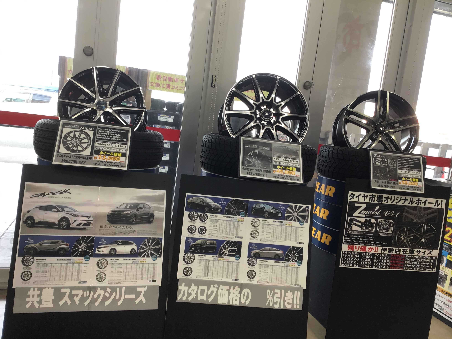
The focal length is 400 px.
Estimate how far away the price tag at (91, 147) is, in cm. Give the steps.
Endpoints: (56, 140), (129, 147)
Real span ≈ 31.6 cm
Span in the image = √((129 − 56)² + (147 − 140)²) = 73 px
Distance = focal length × real span ÷ span in the image = 400 × 31.6 ÷ 73 = 173.2 cm
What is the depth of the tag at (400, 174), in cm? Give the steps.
Endpoints: (370, 172), (423, 172)
Real span ≈ 29.0 cm
Span in the image = 423 − 370 = 53 px
Distance = focal length × real span ÷ span in the image = 400 × 29.0 ÷ 53 = 218.9 cm
